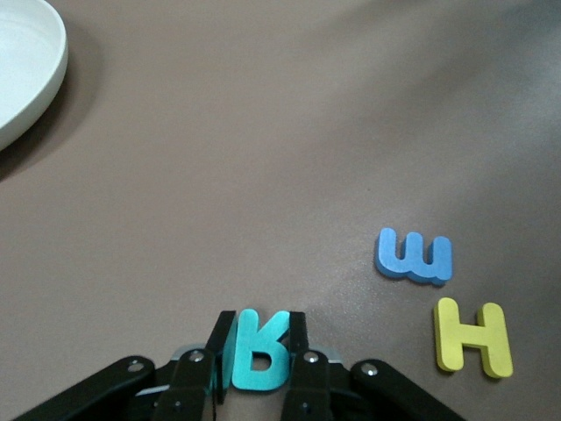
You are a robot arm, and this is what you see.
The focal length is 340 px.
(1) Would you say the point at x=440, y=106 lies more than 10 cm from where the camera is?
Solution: yes
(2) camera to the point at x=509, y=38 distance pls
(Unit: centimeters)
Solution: 26.0 cm from the camera.
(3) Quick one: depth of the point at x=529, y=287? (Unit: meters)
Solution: Somewhere near 0.168 m.
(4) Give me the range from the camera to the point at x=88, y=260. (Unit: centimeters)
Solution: It's 18.3 cm away.
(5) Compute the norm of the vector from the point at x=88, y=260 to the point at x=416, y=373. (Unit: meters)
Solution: Roughly 0.175 m.
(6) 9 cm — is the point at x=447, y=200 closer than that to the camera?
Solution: no
